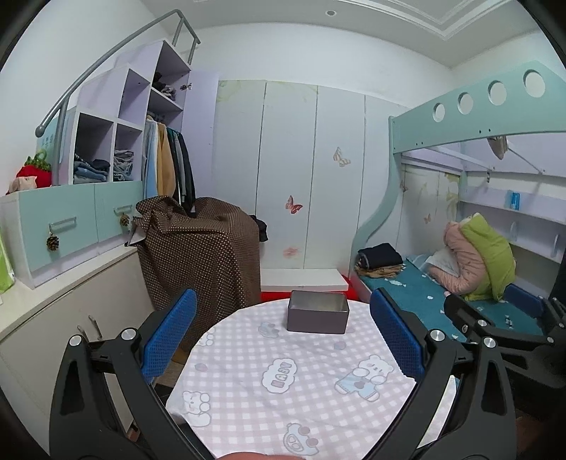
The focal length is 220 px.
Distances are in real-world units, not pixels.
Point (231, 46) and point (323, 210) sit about 157 cm from each other.
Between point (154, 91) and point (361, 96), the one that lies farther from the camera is point (361, 96).
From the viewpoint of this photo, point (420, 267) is 152 cm away.
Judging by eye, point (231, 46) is 129 cm from the camera.
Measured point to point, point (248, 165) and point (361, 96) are 106 cm apart.
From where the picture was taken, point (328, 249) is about 167 cm away.
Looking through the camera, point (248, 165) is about 151 cm away.
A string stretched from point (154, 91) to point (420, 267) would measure 225 cm.
